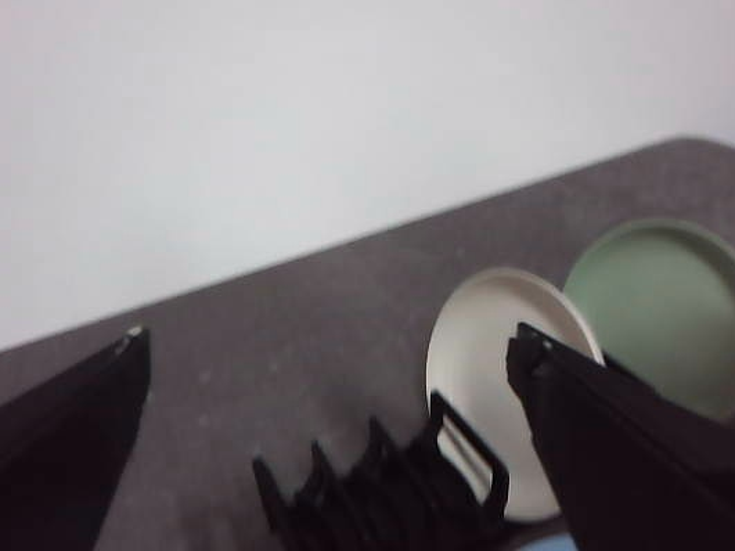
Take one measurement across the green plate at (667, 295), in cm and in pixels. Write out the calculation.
Physical span: about 14.0 cm
Opposite edges: (631, 369), (727, 244)
Span in pixels = sqrt((727 - 631)^2 + (369 - 244)^2) = 158 px
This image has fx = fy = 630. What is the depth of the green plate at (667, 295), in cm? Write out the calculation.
Depth = focal length * physical span / span in pixels = 630 * 14.0 / 158 = 55.8 cm
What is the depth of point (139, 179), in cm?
81.3
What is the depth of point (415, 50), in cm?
87.8
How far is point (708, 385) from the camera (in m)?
0.53
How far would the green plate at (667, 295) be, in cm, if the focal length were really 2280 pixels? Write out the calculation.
Depth = focal length * physical span / span in pixels = 2280 * 14.0 / 158 = 202.0 cm
